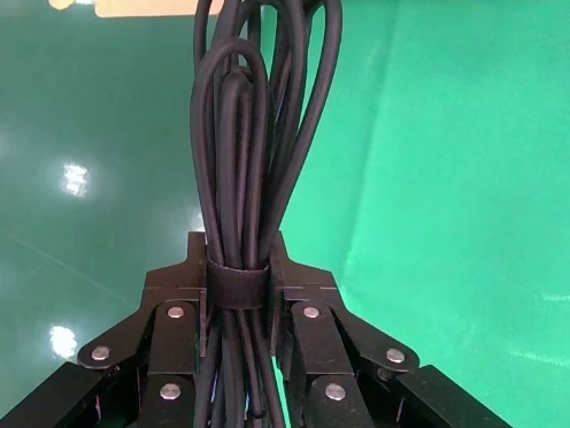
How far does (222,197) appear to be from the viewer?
142 mm

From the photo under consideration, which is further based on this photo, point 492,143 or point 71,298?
point 71,298

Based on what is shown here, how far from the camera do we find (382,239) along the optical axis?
0.375 m

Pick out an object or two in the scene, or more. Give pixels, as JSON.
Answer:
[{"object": "data cable", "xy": [252, 130]}]

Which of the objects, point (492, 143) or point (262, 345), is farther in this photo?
point (492, 143)

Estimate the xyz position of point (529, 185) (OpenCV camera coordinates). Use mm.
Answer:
(145, -16, 328)

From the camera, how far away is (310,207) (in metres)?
0.399

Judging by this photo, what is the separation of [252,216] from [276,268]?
0.67 inches

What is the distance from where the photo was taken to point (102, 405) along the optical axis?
96mm

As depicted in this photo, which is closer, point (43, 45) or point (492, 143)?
point (492, 143)

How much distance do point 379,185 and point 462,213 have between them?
5.7 cm

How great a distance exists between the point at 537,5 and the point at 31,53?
19.25 inches

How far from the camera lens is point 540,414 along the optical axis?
340mm

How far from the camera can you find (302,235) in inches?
15.97

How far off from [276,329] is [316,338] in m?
0.029

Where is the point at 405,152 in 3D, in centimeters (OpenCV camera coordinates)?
(8.0, -4.1, 36.0)

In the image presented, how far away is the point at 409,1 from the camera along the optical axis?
34.6 centimetres

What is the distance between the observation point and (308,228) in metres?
0.402
